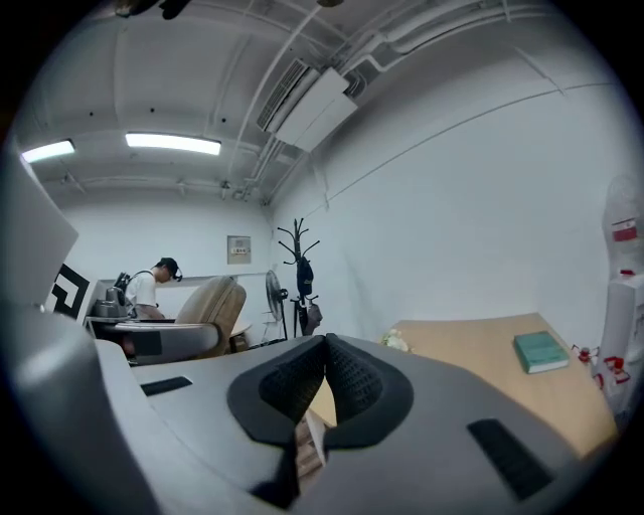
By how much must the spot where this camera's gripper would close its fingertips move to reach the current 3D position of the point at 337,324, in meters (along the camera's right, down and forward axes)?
(0.190, 0.804, 1.782)

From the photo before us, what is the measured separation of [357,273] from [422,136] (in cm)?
150.3

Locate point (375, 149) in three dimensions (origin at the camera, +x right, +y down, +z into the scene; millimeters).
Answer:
(569, -1184, 1418)

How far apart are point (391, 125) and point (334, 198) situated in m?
1.091

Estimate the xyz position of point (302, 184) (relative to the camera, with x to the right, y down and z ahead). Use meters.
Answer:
(-0.365, -1.279, 2.502)

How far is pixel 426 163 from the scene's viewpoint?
41.15 inches

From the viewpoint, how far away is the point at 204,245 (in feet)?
8.561

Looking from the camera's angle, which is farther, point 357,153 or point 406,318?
point 357,153

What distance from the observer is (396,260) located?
1.299 metres

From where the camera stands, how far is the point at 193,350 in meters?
0.110

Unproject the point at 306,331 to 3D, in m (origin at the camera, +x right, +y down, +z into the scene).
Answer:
(-0.147, 0.633, 1.247)

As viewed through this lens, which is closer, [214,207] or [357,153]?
[357,153]

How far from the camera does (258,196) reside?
3391 mm

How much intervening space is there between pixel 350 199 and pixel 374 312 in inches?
50.08

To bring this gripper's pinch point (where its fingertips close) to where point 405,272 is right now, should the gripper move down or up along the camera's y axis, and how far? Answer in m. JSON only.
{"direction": "down", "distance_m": 0.068}

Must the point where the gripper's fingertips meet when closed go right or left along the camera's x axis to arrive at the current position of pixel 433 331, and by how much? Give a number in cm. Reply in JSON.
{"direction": "right", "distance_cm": 75.5}

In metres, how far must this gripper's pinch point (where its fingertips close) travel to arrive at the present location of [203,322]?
0.120

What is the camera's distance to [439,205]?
3.300 ft

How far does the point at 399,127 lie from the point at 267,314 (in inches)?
154.03

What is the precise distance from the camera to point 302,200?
8.179ft

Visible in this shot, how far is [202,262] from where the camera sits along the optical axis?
2554 millimetres

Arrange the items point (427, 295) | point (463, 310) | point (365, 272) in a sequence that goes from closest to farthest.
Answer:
point (463, 310) → point (427, 295) → point (365, 272)

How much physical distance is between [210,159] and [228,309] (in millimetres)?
3314

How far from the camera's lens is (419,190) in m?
1.120

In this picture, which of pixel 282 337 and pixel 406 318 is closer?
pixel 406 318

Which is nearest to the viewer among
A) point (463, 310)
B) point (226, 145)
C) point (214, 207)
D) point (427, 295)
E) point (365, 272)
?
point (463, 310)

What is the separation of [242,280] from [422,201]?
3330mm
